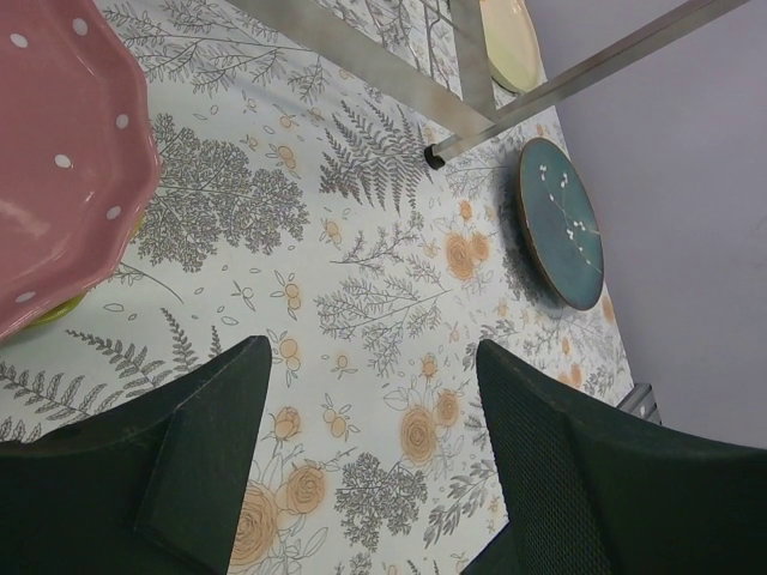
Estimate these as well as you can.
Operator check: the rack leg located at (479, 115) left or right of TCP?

Right.

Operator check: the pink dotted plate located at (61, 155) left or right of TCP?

Left.

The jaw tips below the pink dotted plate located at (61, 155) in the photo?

Yes.

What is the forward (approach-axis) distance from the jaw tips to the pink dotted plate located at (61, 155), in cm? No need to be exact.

Roughly 9 cm.

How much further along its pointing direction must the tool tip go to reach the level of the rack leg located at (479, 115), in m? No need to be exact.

0.26 m.

